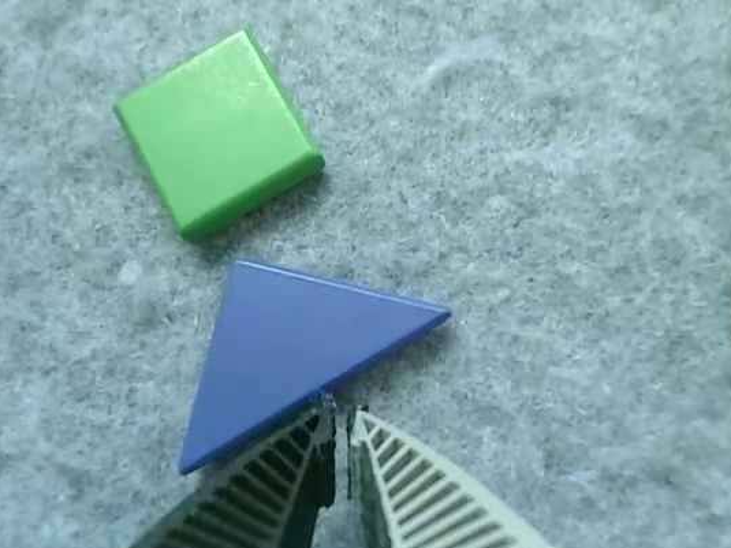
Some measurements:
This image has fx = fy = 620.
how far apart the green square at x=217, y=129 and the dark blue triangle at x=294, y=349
Somewhere around 5.1 cm.
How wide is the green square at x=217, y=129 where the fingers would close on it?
3.5 cm
